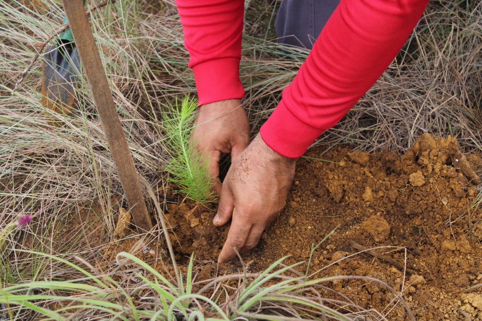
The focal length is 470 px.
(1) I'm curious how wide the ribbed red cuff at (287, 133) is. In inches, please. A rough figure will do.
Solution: 3 inches
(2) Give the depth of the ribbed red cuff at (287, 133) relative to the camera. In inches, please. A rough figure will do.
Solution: 28 inches
